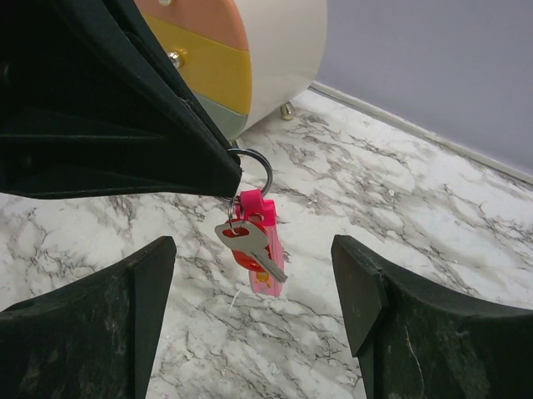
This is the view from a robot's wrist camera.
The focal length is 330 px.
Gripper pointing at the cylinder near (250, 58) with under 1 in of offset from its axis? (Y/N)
N.
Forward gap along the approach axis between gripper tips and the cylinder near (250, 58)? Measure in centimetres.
Around 26.9 cm.
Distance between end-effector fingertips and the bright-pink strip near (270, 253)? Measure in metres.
Around 0.019 m.
